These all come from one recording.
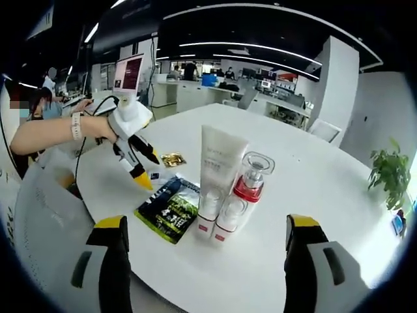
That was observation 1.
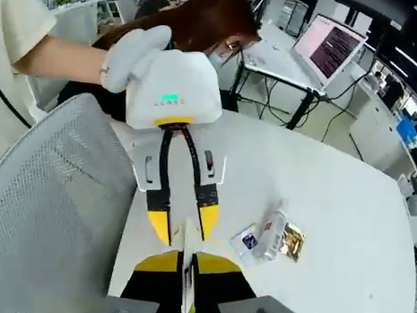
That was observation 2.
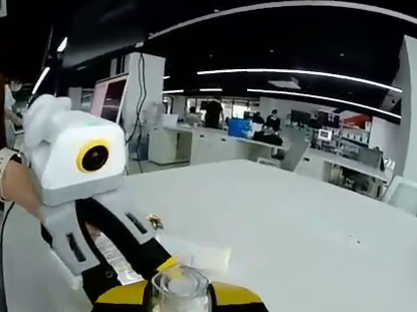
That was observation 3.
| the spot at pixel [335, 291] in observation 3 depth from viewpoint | 23.6cm. |
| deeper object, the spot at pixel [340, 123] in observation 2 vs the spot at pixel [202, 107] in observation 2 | The spot at pixel [340, 123] in observation 2. |
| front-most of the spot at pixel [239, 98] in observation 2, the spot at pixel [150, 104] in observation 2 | The spot at pixel [150, 104] in observation 2. |
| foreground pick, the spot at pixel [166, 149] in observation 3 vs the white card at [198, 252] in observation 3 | The white card at [198, 252] in observation 3. |
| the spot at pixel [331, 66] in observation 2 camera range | 42.9cm. |
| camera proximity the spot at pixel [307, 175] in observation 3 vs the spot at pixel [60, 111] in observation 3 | The spot at pixel [60, 111] in observation 3. |
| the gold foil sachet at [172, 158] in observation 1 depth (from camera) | 42.0cm. |
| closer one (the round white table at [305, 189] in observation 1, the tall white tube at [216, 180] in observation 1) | The tall white tube. |
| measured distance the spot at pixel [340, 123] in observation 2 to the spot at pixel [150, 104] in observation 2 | 319.7cm. |
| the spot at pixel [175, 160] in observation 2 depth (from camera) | 35.4cm. |
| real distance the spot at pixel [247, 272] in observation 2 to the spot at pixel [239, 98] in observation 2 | 177.3cm. |
